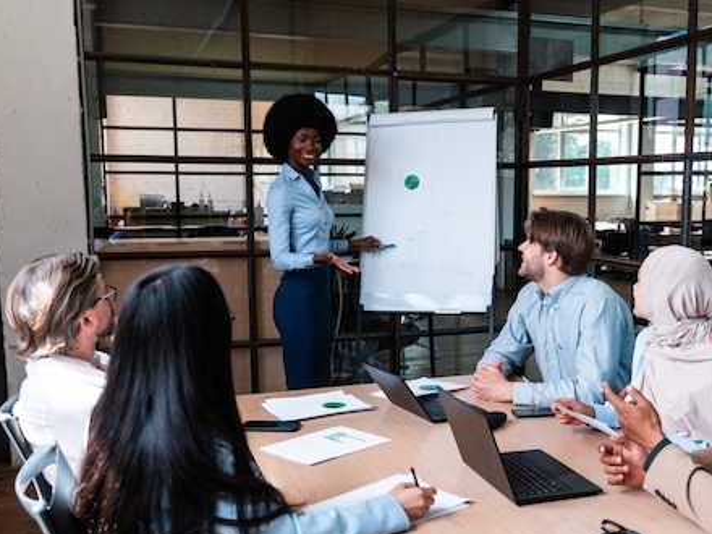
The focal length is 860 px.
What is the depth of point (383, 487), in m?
1.773
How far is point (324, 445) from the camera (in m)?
2.172
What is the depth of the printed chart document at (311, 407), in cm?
256.8
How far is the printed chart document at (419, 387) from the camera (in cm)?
276.8
